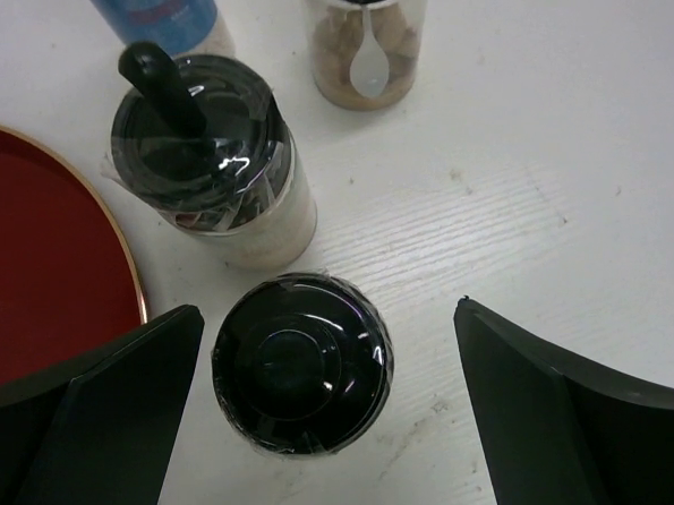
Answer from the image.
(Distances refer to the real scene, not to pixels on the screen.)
### What is the distance between the spot at pixel <577, 193> and the spot at pixel <643, 302>, measured point to point? Tell me briefly.
Somewhere around 70 millimetres.

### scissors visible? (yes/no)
No.

### Point to any flat-capped shaker, then give the depth in millimetres. (Use 'null' if it's out of view.)
<300, 366>, 124 millimetres

